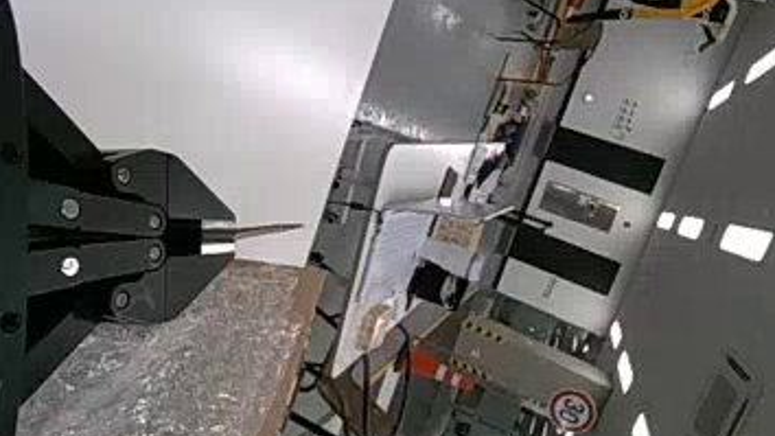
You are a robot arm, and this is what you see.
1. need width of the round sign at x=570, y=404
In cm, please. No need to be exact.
Maybe 42 cm.
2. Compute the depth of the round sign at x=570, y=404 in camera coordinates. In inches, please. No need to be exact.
That's 184 in.
